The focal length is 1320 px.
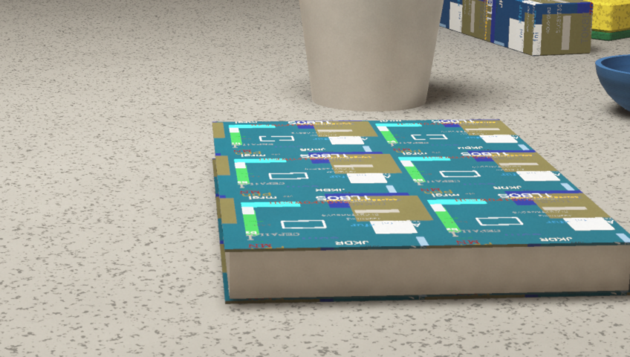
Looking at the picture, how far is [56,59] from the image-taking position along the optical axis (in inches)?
33.97

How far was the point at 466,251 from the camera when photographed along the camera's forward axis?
0.41 metres

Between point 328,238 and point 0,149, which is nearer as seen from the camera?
point 328,238

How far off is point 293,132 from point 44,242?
0.457 ft

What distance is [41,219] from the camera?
1.629ft

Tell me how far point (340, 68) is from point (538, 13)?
239 mm

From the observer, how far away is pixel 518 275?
41.7cm

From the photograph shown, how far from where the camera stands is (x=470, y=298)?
0.41 meters

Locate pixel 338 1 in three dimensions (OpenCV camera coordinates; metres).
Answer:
(0.012, -0.092, 0.687)

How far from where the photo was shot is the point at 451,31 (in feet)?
3.32

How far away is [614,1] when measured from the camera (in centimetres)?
97.5

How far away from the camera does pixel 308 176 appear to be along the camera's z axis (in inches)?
19.39

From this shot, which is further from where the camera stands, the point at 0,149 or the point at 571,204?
the point at 0,149

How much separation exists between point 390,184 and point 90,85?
33.5 cm

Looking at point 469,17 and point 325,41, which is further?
point 469,17

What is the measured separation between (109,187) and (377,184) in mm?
123

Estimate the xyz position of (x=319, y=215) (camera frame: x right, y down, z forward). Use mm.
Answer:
(2, 12, 441)
